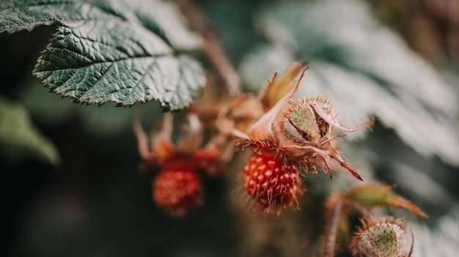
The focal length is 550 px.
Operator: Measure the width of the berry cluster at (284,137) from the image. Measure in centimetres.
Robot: 2.9 cm.
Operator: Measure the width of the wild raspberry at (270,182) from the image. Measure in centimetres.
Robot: 1.2 cm.
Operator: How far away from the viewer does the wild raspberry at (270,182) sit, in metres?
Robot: 0.106 m.
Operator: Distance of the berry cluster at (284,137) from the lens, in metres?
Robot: 0.104 m.
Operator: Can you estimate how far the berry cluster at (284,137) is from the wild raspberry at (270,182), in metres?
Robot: 0.009 m.
